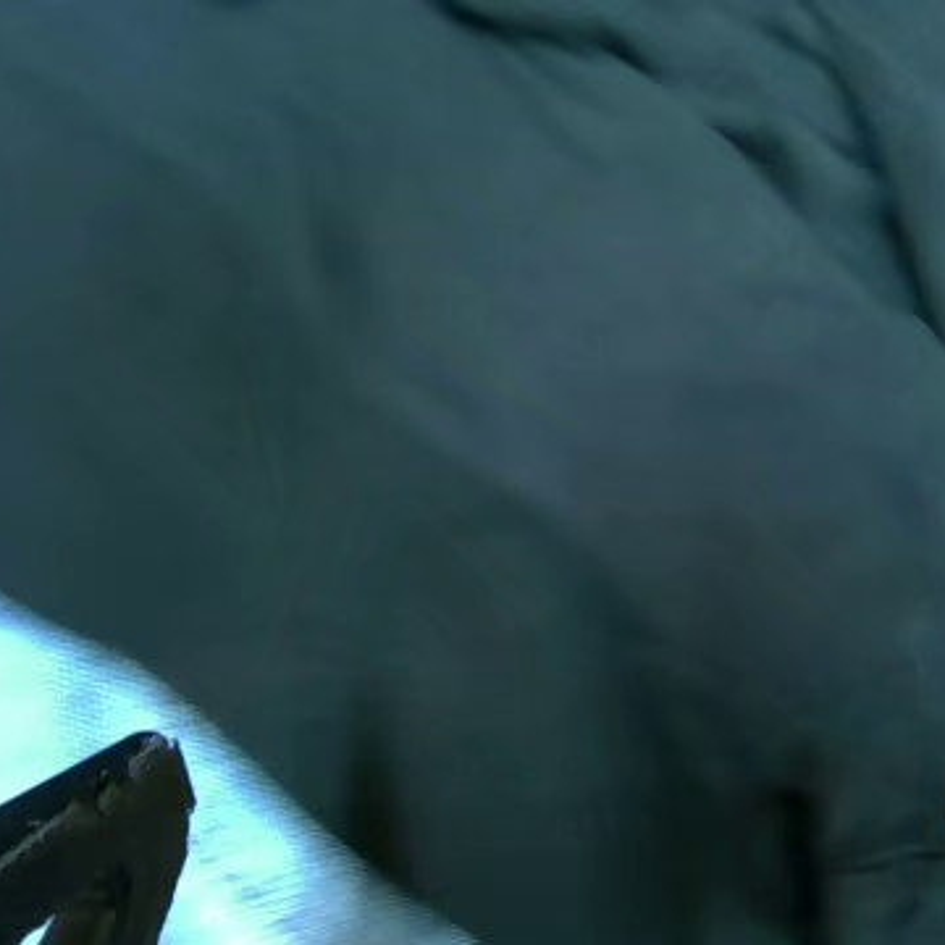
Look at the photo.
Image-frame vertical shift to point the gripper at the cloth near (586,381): up
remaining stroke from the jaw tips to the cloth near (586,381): 98 mm
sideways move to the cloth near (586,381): 3 mm to the right
